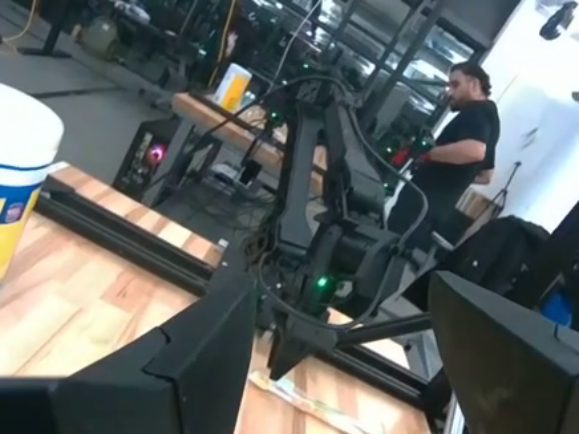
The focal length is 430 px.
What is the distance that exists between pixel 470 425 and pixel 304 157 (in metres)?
0.60

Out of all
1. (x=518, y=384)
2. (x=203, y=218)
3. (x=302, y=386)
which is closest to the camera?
(x=518, y=384)

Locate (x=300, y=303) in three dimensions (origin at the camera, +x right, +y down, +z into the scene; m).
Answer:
(0.014, 0.105, 0.526)

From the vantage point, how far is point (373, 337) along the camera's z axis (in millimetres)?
676

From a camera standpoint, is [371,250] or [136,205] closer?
[371,250]

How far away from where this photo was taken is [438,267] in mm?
2381

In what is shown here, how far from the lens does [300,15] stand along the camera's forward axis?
416.0 centimetres

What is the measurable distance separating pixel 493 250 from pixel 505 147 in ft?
8.55

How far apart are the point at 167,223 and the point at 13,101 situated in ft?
1.44

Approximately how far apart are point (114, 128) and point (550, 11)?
4.13 m

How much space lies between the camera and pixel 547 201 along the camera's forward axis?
4208 mm

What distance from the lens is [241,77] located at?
2014 mm

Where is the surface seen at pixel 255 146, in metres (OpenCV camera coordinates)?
(-0.140, -0.297, 1.824)

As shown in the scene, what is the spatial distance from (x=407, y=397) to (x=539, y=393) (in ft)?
2.36

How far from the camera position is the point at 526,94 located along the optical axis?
4.17 meters

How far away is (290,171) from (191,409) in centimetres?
60.6

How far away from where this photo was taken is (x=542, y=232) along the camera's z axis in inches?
87.60

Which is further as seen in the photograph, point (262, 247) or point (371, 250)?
point (262, 247)

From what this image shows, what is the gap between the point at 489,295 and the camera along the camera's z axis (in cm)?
8.8

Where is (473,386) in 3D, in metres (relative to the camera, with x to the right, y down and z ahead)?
(0.036, 0.033, 0.083)

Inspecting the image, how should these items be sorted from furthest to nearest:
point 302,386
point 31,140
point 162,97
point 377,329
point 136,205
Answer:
point 162,97, point 136,205, point 377,329, point 302,386, point 31,140

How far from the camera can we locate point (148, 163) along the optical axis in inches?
92.43

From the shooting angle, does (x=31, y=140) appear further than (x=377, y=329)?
No
